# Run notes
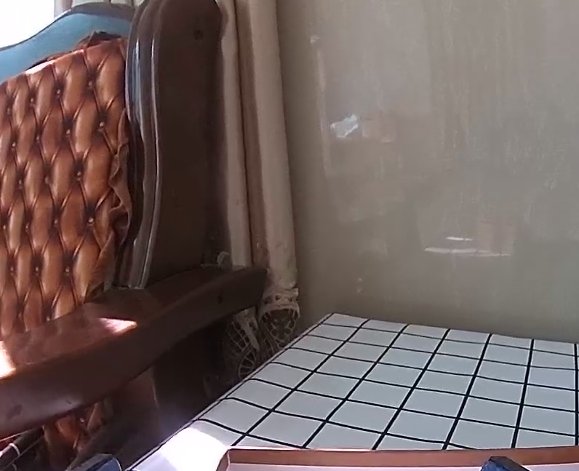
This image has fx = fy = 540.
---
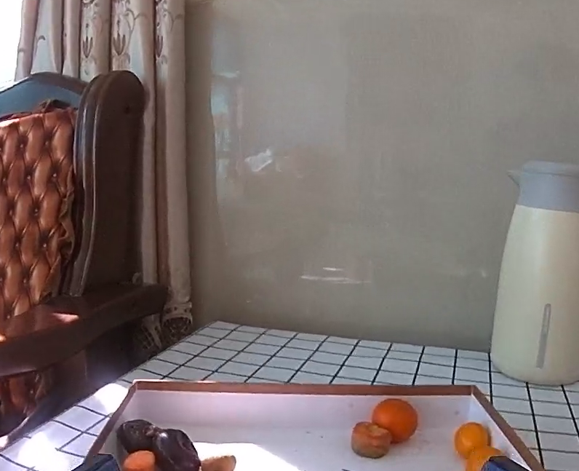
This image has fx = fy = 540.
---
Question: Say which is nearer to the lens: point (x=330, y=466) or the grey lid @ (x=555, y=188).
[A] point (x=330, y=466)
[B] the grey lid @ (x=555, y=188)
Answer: [A] point (x=330, y=466)

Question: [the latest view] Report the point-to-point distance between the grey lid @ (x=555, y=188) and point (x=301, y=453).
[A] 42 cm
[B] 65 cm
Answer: [A] 42 cm

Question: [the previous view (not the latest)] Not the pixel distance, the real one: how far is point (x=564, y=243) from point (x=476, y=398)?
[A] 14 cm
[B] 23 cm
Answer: [B] 23 cm

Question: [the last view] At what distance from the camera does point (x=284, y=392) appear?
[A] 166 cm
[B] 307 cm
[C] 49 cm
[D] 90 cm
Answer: [C] 49 cm

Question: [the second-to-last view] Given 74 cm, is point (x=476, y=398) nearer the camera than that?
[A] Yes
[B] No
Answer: [A] Yes

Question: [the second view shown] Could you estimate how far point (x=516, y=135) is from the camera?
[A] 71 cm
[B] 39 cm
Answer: [A] 71 cm

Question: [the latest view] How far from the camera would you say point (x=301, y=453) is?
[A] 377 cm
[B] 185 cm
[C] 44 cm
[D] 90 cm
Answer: [C] 44 cm

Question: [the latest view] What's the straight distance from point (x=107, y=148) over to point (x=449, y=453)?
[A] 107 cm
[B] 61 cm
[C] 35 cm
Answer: [B] 61 cm

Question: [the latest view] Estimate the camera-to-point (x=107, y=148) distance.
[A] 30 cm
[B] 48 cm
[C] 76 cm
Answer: [C] 76 cm

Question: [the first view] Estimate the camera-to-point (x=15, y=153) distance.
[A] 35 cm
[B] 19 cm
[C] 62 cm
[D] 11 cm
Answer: [C] 62 cm

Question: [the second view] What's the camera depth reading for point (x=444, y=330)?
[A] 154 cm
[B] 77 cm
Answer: [B] 77 cm

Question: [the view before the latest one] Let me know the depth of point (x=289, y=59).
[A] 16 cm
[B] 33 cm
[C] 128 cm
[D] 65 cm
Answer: [D] 65 cm

